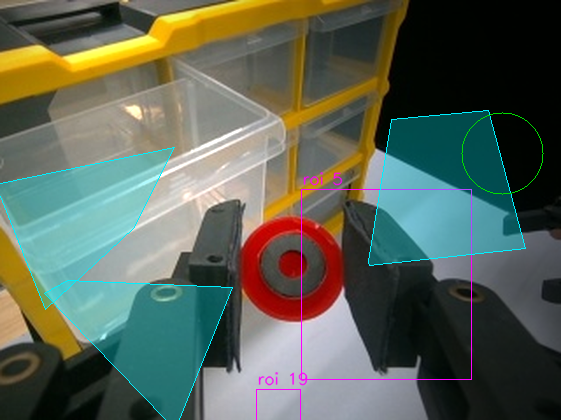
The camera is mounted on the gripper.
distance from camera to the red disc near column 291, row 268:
9.3 centimetres.
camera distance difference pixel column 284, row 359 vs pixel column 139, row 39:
18.4 centimetres.
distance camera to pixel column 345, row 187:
51.1 centimetres.
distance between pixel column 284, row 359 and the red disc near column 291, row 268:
33.3 centimetres.
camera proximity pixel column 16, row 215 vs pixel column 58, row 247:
Pixel column 58, row 247.
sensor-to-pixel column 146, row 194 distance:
13.6 centimetres.
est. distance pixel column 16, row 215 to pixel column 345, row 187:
39.9 centimetres.
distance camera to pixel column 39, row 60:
17.0 centimetres.
